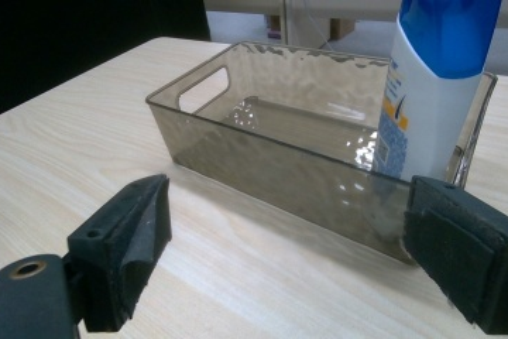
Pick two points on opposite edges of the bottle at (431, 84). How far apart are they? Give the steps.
Physical size ≈ 4.4 cm
Edges: (387, 73), (474, 96)
Apparent size = sqrt((474 - 387)^2 + (96 - 73)^2) = 90 px
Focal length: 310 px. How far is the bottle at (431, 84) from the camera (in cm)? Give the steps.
Distance = focal length * physical size / apparent size = 310 * 4.4 / 90 = 15.2 cm
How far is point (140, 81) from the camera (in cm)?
50.9
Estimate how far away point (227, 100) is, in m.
0.38
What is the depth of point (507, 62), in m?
1.72
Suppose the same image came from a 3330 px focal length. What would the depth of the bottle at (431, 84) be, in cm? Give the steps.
Distance = focal length * physical size / apparent size = 3330 * 4.4 / 90 = 162.8 cm
